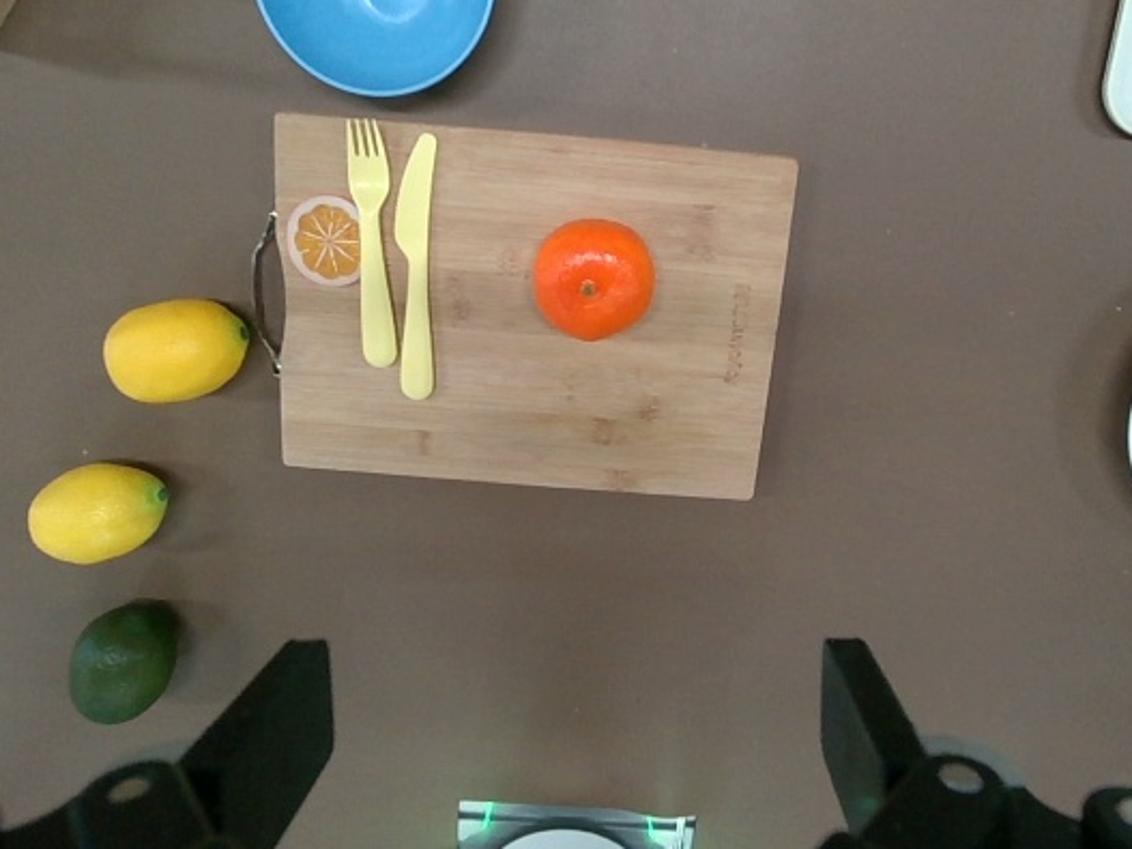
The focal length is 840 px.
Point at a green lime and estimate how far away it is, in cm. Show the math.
Pixel: (125, 645)
Endpoints: (118, 720), (129, 602)
Span in the image = sqrt((129 - 118)**2 + (720 - 602)**2) = 119 px
Physical span ~ 7.9 cm
Depth = focal length * physical span / span in the image = 840 * 7.9 / 119 = 55.8 cm
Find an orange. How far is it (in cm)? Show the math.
Pixel: (593, 267)
Endpoints: (594, 218), (594, 338)
Span in the image = 338 - 218 = 120 px
Physical span ~ 7.3 cm
Depth = focal length * physical span / span in the image = 840 * 7.3 / 120 = 51.1 cm
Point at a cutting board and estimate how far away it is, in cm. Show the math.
Pixel: (651, 409)
Endpoints: (283, 288), (775, 331)
Span in the image = sqrt((775 - 283)**2 + (331 - 288)**2) = 494 px
Physical span ~ 32.5 cm
Depth = focal length * physical span / span in the image = 840 * 32.5 / 494 = 55.3 cm
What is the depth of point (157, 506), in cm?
56.2
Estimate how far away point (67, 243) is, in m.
0.54
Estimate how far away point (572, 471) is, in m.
0.58
